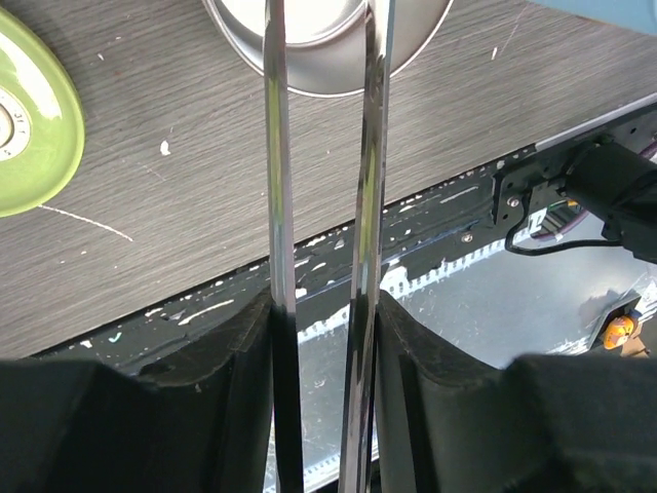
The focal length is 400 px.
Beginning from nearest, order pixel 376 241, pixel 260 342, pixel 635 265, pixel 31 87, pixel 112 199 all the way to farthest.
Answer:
pixel 260 342 < pixel 376 241 < pixel 31 87 < pixel 112 199 < pixel 635 265

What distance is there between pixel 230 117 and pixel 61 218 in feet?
0.40

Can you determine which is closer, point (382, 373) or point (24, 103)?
point (382, 373)

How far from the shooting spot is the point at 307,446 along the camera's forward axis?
0.59m

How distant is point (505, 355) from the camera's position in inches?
25.84

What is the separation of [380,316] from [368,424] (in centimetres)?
3.2

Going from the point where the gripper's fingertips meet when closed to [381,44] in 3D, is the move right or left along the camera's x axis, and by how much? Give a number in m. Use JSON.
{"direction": "right", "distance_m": 0.017}

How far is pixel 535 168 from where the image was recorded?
1.213 feet

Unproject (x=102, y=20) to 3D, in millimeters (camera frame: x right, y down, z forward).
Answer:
(-110, -110, 193)

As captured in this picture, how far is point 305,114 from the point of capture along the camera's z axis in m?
0.26

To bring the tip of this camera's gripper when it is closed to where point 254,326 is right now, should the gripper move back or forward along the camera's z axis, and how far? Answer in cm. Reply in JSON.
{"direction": "back", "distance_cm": 4.7}

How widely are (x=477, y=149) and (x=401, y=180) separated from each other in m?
0.07

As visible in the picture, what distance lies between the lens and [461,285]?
0.46 meters

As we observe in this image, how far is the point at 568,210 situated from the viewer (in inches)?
17.46

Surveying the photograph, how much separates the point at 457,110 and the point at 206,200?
198 mm

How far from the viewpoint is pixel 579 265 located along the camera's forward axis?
0.55 m

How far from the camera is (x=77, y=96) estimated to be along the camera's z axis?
197mm

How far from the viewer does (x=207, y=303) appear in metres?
0.34

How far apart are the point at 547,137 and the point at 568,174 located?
0.156ft

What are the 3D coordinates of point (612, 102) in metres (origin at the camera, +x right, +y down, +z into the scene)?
(0.260, -0.134, 0.365)

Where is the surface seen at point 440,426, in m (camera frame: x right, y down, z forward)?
(0.016, 0.025, 0.056)

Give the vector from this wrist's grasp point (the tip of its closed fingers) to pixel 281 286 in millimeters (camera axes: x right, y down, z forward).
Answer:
(-12, -6, -29)

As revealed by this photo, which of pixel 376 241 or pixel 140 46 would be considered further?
pixel 140 46

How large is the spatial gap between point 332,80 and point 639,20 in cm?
14.2

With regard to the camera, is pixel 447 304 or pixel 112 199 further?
pixel 447 304

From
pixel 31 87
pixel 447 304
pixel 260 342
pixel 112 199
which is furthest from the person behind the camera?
pixel 447 304

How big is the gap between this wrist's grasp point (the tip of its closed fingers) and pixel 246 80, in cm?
15.1
